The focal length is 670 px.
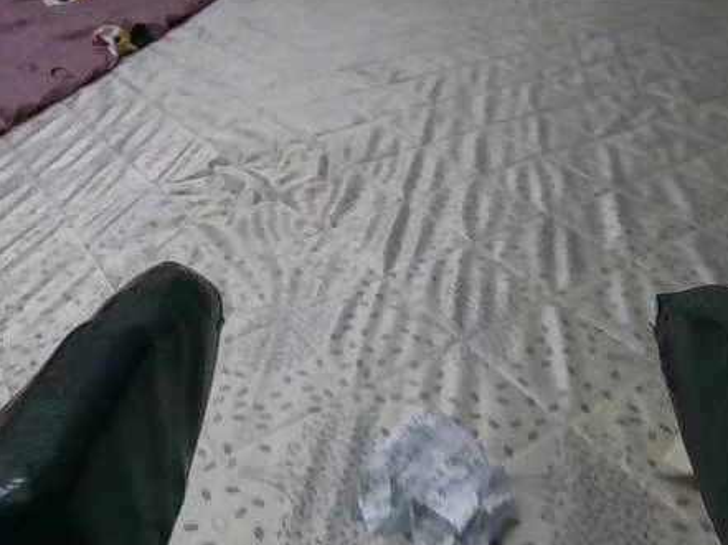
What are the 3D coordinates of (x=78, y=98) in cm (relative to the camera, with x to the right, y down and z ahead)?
(-37.8, -23.1, 90.0)

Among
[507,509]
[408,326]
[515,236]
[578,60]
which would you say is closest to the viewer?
[507,509]

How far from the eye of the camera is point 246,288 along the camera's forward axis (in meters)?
0.55

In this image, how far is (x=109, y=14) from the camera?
3.670ft

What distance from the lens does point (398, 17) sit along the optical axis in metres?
1.17

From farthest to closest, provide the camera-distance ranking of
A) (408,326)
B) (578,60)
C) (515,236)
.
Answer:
1. (578,60)
2. (515,236)
3. (408,326)

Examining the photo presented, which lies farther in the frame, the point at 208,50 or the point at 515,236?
the point at 208,50

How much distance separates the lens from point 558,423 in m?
0.42

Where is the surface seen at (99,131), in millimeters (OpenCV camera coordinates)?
(-316, -169, 815)

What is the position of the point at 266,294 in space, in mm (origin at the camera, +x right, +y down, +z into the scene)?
(-77, 18, 536)

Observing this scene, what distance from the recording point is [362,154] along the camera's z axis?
2.425 ft

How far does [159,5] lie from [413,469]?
1.06 metres

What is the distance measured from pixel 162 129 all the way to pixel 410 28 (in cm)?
49.3

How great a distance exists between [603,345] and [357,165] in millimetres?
344

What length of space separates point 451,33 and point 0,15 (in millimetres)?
743

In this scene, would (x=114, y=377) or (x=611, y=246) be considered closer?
(x=114, y=377)

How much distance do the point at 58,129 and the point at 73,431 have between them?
0.86 m

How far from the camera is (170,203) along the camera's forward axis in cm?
66.7

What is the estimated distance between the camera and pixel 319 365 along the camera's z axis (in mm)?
467

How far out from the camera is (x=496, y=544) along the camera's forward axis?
351mm

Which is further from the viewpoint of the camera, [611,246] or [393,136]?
[393,136]

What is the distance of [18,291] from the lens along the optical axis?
1.829 feet

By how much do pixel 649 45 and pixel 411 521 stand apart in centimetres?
92.5
